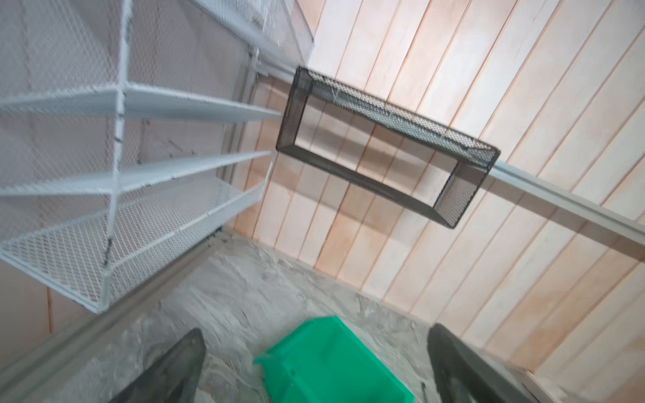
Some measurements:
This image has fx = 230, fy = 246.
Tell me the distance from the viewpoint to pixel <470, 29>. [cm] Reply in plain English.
The camera sees pixel <470, 29> at a depth of 42.0 cm.
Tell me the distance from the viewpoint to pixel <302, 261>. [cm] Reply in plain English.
The camera sees pixel <302, 261> at a depth of 59.7 cm.
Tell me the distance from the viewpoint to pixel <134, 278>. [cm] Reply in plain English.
The camera sees pixel <134, 278> at a depth of 20.6 cm.
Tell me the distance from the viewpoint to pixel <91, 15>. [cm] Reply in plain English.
The camera sees pixel <91, 15> at a depth of 20.3 cm.
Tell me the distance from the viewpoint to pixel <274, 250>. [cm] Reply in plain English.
The camera sees pixel <274, 250> at a depth of 56.5 cm.
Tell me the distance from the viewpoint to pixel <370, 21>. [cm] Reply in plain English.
The camera sees pixel <370, 21> at a depth of 44.1 cm.
